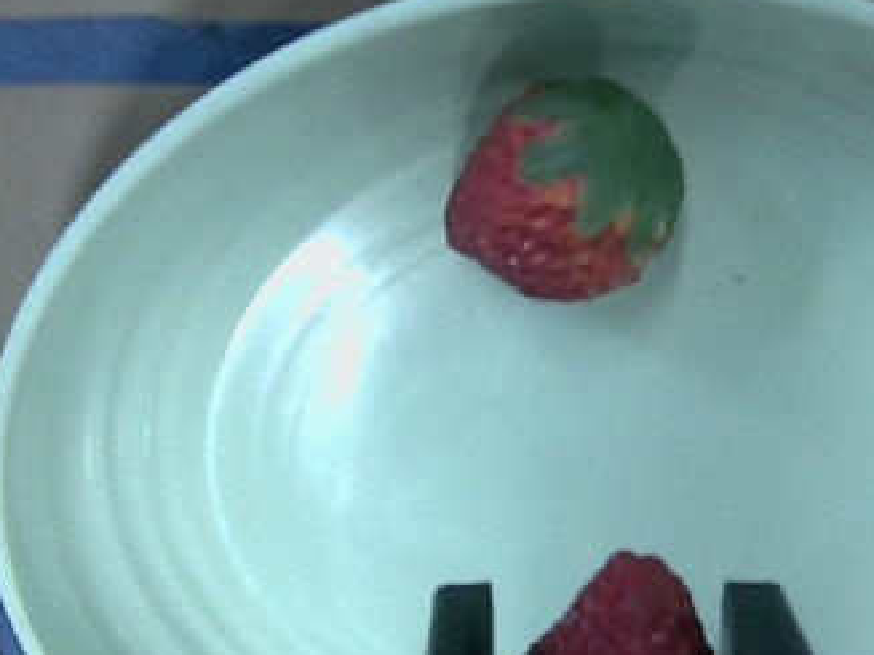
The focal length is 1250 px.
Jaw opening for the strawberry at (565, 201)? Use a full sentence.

The strawberry at (565, 201) measures 3cm across.

